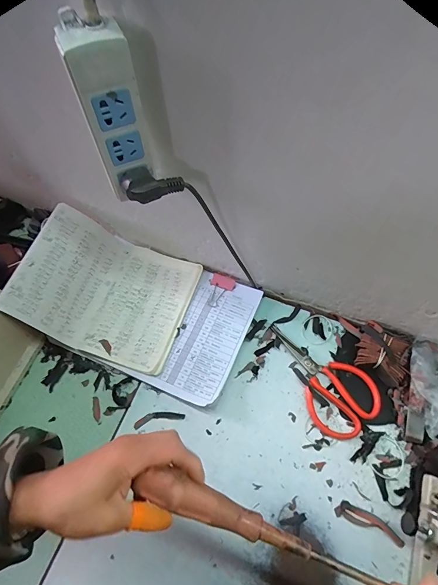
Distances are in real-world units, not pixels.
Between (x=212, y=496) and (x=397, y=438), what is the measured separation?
1.062 feet

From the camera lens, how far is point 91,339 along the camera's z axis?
534mm

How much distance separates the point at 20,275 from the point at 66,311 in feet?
0.287

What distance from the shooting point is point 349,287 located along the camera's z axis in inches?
19.47

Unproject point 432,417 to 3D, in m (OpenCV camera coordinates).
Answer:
(0.303, 0.176, 0.481)

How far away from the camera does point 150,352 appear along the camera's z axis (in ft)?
1.746

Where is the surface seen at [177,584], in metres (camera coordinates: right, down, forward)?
(-0.051, 0.357, 0.419)

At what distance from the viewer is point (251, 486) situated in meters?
0.464

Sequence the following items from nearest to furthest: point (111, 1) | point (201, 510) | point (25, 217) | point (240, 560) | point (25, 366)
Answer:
point (111, 1)
point (201, 510)
point (240, 560)
point (25, 366)
point (25, 217)

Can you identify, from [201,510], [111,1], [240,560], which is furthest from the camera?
[240,560]

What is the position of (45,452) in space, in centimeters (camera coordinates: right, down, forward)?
(-16.9, 15.5, 33.1)

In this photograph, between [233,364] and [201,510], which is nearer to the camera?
[201,510]

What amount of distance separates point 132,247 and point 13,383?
0.288 m

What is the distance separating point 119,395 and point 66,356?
11.1 cm

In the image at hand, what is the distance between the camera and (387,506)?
0.450 meters

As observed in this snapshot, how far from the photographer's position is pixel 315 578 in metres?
0.419

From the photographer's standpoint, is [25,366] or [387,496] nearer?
[387,496]

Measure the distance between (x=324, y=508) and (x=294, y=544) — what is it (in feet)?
0.643

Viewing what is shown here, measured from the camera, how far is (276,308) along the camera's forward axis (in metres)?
0.571

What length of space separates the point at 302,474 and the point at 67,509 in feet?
1.053

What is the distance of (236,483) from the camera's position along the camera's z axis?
0.466 metres

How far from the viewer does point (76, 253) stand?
54.7cm

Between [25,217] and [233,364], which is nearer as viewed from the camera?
[233,364]
